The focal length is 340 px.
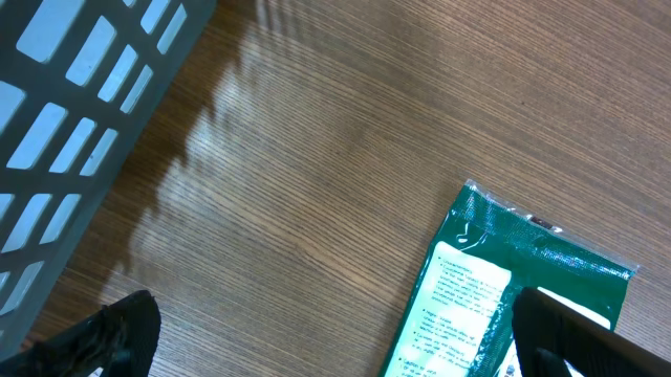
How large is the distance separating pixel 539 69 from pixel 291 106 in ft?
0.617

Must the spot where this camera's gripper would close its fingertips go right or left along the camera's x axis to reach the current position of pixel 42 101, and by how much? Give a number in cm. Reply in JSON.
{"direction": "left", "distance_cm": 10.2}

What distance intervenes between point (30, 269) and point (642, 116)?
405 millimetres

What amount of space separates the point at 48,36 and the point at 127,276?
15.6cm

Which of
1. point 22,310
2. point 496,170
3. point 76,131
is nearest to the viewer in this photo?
point 76,131

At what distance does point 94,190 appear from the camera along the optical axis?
19.1 centimetres

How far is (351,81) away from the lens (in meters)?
0.241

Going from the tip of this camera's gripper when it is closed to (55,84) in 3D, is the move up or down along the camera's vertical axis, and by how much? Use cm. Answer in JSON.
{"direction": "up", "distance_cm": 7.1}

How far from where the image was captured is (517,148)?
247 millimetres

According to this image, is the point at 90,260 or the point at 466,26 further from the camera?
the point at 466,26

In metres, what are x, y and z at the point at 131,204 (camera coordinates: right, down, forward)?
(-0.133, 0.010, 0.219)

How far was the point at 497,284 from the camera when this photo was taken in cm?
22.6

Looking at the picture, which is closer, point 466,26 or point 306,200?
point 306,200

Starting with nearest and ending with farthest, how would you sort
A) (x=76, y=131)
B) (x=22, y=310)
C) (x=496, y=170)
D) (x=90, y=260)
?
1. (x=76, y=131)
2. (x=22, y=310)
3. (x=90, y=260)
4. (x=496, y=170)

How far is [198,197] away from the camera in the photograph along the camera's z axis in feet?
0.733

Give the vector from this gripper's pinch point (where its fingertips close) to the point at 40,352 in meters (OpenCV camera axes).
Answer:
(-0.054, -0.003, -0.033)

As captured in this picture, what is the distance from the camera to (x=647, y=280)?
24.7 centimetres

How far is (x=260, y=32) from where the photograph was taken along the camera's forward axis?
0.781ft

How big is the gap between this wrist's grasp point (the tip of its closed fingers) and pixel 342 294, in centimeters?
13.6

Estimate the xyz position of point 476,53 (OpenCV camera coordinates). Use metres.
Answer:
(0.104, -0.101, 0.251)

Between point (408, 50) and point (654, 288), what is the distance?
25.1 centimetres

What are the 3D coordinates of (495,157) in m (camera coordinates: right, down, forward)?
(0.115, -0.023, 0.245)

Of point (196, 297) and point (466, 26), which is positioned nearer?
point (196, 297)

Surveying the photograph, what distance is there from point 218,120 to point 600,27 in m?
0.299

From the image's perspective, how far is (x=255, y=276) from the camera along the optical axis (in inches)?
8.74

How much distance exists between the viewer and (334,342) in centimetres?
22.3

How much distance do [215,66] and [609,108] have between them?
0.964 feet
